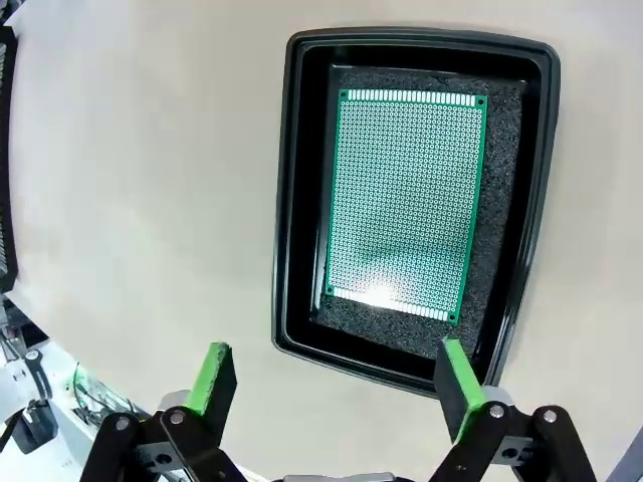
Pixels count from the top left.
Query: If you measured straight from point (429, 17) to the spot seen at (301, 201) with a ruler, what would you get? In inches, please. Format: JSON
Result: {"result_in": 5.2}
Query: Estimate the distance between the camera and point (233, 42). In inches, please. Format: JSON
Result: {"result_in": 8.8}
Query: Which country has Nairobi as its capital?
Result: Nairobi is the capital of Kenya.
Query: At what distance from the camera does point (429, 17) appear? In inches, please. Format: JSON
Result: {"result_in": 6.6}
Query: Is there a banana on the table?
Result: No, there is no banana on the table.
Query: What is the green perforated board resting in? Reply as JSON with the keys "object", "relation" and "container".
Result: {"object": "green perforated board", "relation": "in", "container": "black tray"}
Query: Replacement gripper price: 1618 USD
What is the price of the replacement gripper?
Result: The replacement gripper costs 1618 USD.
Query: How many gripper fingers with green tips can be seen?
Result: There are two gripper fingers with green tips.
